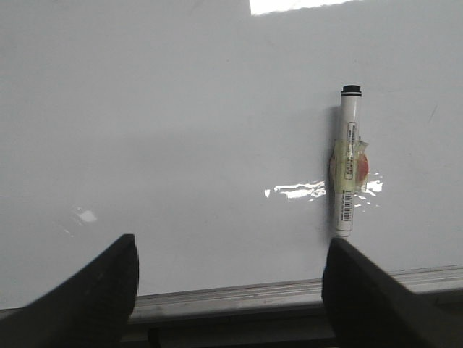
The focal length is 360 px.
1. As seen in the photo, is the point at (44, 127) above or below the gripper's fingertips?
Above
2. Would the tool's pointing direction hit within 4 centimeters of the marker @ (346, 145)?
No
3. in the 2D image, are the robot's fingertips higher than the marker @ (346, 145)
No
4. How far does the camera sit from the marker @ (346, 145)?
Around 27.6 centimeters
